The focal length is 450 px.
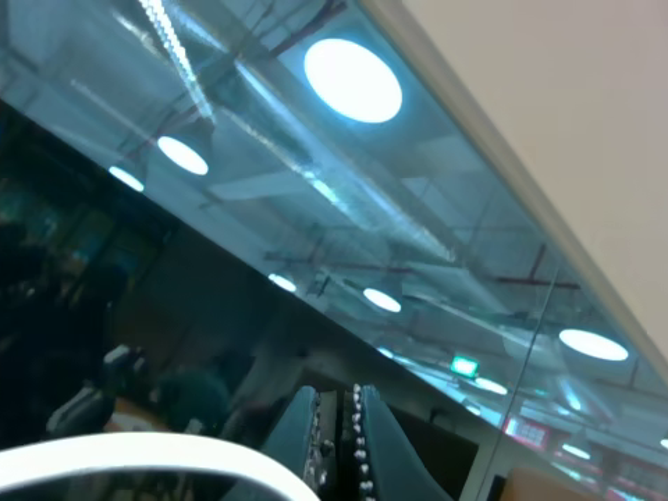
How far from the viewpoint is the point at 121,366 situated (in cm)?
72.8

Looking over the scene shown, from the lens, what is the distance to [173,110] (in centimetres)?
198.6

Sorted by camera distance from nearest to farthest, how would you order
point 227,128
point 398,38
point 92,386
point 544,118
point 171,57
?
point 92,386, point 398,38, point 544,118, point 171,57, point 227,128

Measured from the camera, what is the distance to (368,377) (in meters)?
0.945

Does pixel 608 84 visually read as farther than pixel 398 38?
Yes

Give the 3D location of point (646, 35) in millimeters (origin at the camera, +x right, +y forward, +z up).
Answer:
(835, 1187, 574)

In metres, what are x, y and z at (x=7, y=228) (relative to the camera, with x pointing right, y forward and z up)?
(-0.492, 0.681, 0.032)

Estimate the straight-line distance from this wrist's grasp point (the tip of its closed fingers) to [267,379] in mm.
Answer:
779

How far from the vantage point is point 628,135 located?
3.945ft

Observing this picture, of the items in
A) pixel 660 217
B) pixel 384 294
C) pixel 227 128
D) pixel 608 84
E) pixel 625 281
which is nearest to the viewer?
pixel 608 84

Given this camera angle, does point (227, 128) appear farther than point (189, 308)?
Yes

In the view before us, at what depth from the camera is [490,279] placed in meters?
2.655

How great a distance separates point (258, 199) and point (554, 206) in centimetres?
169.2

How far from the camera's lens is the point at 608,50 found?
108.9 centimetres

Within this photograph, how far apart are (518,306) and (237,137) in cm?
186.0

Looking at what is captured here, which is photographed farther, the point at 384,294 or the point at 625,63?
the point at 384,294

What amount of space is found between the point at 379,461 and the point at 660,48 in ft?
5.260

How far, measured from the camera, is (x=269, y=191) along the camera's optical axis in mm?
2378

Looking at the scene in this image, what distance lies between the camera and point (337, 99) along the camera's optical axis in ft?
5.633

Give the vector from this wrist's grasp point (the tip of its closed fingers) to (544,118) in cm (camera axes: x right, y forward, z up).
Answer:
(46.3, 88.8, 32.2)

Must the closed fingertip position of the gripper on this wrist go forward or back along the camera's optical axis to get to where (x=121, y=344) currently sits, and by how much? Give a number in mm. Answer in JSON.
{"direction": "forward", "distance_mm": 633}

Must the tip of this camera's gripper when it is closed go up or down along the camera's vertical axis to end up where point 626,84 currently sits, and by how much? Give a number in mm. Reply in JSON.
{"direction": "up", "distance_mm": 469}

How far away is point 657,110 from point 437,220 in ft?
3.772

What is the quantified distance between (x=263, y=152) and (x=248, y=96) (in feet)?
1.047

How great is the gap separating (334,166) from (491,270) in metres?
1.150

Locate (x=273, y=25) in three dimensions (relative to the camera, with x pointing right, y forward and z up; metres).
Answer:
(-0.209, 1.564, 0.779)

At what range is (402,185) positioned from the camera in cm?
215.7
